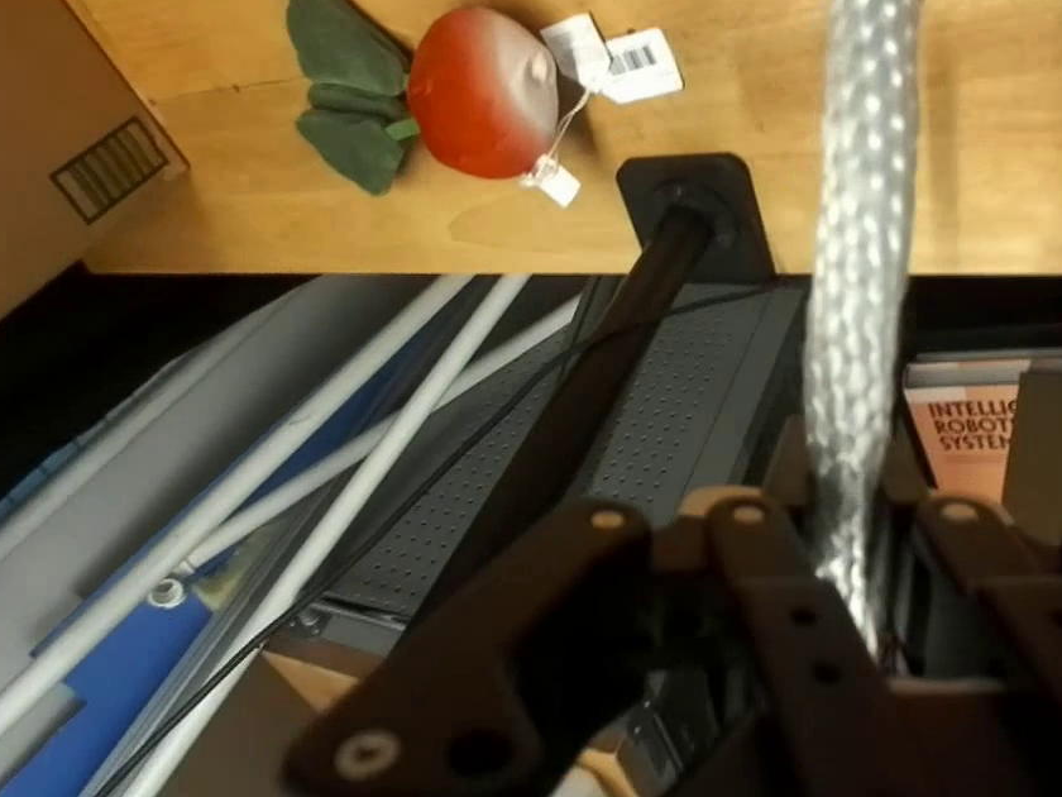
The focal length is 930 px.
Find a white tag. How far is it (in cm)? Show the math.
Location: (645, 75)
Edges: (630, 34), (645, 97)
Span in the image = √((645 - 630)² + (97 - 34)²) = 65 px
True span ≈ 3.2 cm
Distance = focal length × true span / span in the image = 930 × 3.2 / 65 = 45.8 cm
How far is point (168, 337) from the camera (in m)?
1.064
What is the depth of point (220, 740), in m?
1.135
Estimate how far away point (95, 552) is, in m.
1.222
